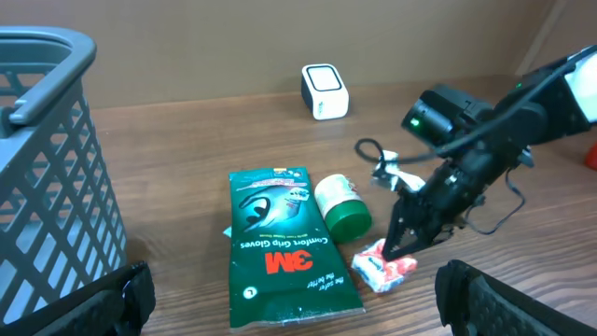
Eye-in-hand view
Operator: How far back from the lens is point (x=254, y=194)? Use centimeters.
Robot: Approx. 46.6 centimeters.
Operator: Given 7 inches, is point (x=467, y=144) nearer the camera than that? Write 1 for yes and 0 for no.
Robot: 0
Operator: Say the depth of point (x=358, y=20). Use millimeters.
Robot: Approx. 739 millimeters.
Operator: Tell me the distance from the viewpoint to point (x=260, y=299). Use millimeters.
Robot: Approx. 320 millimeters.
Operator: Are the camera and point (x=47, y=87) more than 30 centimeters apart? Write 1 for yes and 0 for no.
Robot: 0
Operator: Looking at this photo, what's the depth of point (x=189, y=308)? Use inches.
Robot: Approx. 14.5 inches.
